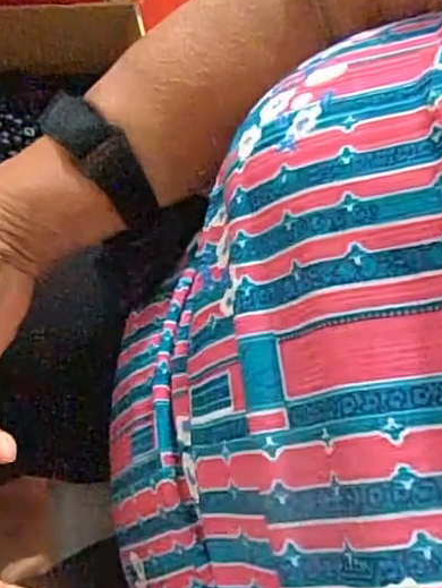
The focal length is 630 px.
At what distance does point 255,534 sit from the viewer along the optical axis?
22.3 centimetres

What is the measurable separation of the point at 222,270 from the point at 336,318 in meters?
0.076

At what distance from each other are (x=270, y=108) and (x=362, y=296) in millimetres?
86

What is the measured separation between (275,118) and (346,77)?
0.089ft

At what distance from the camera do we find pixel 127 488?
313mm

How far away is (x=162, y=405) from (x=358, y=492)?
4.80 inches

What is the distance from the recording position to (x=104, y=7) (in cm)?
79.7

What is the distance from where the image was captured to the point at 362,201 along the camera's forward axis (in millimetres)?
187

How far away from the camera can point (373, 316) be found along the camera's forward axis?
0.181 meters

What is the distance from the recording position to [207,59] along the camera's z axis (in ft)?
0.926

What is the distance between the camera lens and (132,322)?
13.43 inches

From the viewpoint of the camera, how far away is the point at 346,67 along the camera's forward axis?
0.215 metres

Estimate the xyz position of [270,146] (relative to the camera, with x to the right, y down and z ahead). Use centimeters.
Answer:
(1.6, -5.2, 21.8)

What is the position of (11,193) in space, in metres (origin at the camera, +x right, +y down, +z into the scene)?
(-0.095, -0.046, 0.273)

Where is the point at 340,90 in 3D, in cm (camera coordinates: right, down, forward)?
(3.9, -6.8, 20.8)

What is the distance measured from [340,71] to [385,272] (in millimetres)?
78

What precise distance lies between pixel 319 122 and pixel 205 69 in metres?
0.099

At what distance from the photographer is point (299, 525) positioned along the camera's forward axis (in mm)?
196
